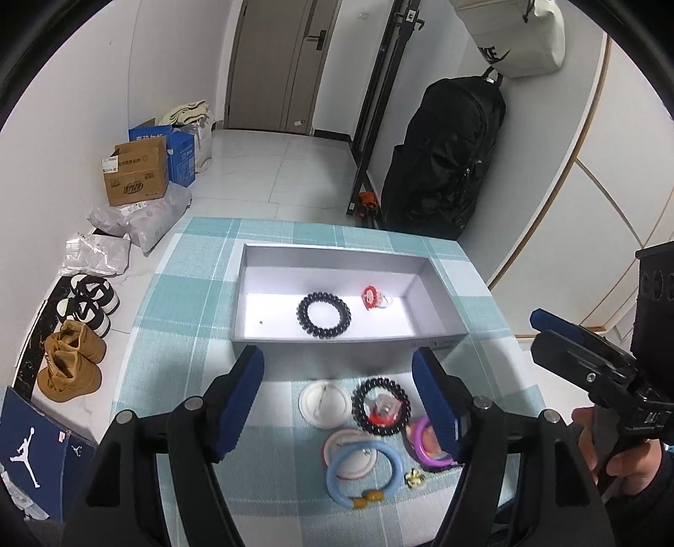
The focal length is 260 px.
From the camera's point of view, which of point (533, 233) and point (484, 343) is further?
point (533, 233)

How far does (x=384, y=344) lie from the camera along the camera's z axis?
0.571 feet

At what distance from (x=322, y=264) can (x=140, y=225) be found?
868 mm

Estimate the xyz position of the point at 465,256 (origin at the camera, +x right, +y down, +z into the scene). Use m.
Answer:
(0.214, -0.052, 0.392)

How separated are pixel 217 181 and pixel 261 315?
1.292 m

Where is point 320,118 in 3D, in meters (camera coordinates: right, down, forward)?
(-0.145, -1.551, 2.028)

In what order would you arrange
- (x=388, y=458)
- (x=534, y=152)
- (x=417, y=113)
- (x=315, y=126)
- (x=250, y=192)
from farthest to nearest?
(x=315, y=126)
(x=250, y=192)
(x=417, y=113)
(x=534, y=152)
(x=388, y=458)

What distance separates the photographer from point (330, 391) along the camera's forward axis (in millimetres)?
197

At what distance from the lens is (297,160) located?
161.2 centimetres

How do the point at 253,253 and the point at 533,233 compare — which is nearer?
the point at 253,253

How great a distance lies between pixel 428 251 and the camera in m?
0.376

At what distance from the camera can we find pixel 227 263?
0.272 meters

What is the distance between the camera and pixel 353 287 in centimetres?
26.6

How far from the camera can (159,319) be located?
0.659 ft

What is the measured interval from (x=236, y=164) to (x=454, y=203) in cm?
141.7

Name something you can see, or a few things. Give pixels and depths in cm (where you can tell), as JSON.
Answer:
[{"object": "small red ornament", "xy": [373, 298], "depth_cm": 26.0}, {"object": "grey box", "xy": [337, 340]}, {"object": "white disc", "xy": [324, 404], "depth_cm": 18.8}, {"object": "bench", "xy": [190, 295], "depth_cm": 23.0}, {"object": "black coil bracelet", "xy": [323, 314]}, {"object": "blue ring", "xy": [365, 471]}]

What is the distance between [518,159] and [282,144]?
1.879 m

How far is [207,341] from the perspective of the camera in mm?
202
